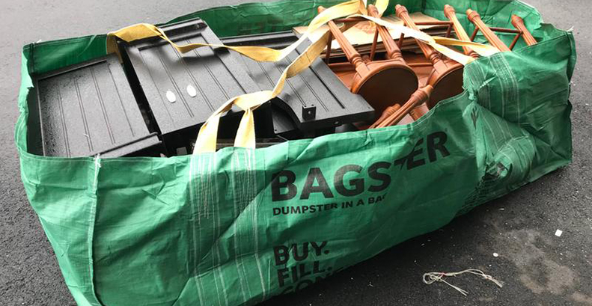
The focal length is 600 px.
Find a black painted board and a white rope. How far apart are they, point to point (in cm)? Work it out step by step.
Black painted board: at (190, 83), depth ≈ 289.3 cm
White rope: at (443, 274), depth ≈ 300.3 cm
Gap in the image plane ≈ 156.8 cm
Depth gap = 300.3 − 289.3 = 11.0 cm
Straight-line distance = √(gap in the image plane² + depth gap²) = √(156.8² + 11.0²) = 157.2 cm
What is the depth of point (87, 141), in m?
2.608
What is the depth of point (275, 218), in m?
2.542
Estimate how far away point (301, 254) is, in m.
2.672
